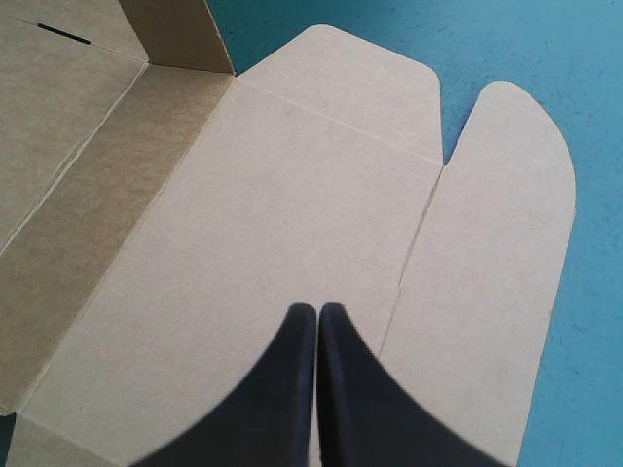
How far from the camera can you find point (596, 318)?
0.327 m

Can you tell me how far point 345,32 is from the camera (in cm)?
44.4

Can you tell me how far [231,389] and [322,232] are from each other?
12.3cm

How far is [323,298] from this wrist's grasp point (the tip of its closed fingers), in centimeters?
21.0

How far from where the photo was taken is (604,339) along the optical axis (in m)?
0.321

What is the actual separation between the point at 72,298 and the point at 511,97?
37.4cm

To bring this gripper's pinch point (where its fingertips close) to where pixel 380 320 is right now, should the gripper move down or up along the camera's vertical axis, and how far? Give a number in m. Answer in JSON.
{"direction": "down", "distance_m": 0.042}

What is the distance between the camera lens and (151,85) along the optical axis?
0.414 metres

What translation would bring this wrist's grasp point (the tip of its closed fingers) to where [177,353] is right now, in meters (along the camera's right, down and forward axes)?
(-0.087, 0.061, 0.191)

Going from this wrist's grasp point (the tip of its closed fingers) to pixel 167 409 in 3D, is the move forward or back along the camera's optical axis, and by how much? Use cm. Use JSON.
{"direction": "forward", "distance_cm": 17.7}

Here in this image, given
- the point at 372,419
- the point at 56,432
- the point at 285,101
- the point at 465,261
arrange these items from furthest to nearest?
the point at 285,101
the point at 465,261
the point at 56,432
the point at 372,419

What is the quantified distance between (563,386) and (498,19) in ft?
1.058

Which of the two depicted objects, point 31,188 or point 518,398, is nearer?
point 518,398

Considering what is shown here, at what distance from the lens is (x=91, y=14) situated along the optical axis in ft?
1.504

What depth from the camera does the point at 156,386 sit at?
12.00 inches

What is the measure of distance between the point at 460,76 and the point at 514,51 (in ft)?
0.191

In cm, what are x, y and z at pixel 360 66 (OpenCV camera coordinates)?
(4.4, -12.8, 42.7)

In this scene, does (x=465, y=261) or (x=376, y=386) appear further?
(x=465, y=261)

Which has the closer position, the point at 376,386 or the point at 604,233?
the point at 376,386

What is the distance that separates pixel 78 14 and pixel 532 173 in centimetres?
43.0

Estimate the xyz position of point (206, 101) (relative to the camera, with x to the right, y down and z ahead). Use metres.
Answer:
(-0.087, -0.091, 0.404)

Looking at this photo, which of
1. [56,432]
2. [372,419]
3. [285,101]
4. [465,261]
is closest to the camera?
[372,419]

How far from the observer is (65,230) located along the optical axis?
0.352m

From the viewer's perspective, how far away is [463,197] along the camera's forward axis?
0.369 metres

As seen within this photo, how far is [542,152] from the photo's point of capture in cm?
38.6

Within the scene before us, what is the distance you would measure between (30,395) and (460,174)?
334 millimetres

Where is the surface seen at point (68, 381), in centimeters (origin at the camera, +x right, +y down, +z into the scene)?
(-15.2, 10.8, 30.6)
